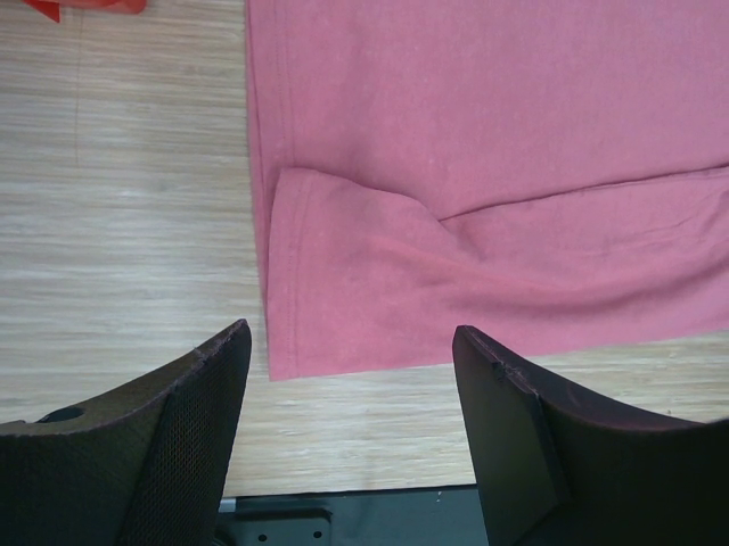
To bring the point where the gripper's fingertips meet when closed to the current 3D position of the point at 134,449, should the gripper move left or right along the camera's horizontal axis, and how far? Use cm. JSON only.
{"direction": "left", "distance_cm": 3.3}

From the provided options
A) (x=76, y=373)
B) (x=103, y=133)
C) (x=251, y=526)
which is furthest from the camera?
(x=251, y=526)

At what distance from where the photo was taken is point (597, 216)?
311mm

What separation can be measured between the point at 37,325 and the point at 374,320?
216 millimetres

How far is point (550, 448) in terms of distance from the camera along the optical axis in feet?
0.25

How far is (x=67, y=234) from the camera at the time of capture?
0.27m

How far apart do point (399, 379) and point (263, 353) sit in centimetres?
9.8

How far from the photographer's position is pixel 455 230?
0.994 feet

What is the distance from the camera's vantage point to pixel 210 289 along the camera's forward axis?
0.29 m

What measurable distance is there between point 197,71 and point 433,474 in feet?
1.07

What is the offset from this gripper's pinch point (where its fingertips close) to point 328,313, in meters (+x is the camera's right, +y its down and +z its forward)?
(-0.022, 0.007, 0.154)

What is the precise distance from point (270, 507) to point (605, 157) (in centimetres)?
34.9

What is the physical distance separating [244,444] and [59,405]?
124 millimetres

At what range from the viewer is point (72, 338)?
0.934 feet

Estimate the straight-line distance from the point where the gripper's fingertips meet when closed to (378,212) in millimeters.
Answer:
154

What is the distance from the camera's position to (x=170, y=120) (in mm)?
265

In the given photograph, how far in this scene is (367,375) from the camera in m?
0.32

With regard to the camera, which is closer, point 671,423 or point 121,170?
point 671,423

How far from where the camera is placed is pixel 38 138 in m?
0.26

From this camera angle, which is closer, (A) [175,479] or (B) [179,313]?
(A) [175,479]

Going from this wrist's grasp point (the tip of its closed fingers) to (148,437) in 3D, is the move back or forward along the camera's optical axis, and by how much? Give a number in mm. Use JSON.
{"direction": "back", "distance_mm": 75}

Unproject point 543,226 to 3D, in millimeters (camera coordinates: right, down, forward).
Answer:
(123, -34, 308)

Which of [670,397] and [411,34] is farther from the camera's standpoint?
[670,397]

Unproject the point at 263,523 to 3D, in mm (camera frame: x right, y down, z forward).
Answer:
(-75, 184, 328)

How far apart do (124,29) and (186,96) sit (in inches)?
1.85

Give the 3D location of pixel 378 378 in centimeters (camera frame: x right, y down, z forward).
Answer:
(0.9, 7.4, 32.1)

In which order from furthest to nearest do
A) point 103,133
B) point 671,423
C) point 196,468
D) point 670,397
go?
point 670,397
point 103,133
point 196,468
point 671,423
